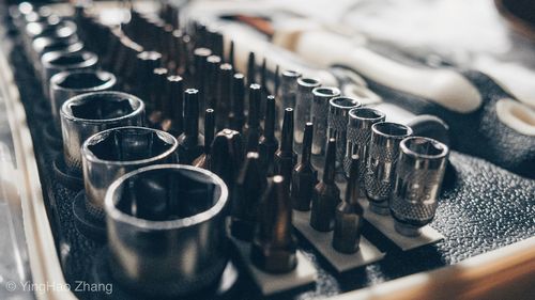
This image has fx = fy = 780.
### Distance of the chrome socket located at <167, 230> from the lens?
approx. 0.146 meters

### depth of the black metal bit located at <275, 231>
approx. 0.159 meters

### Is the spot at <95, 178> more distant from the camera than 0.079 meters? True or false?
true

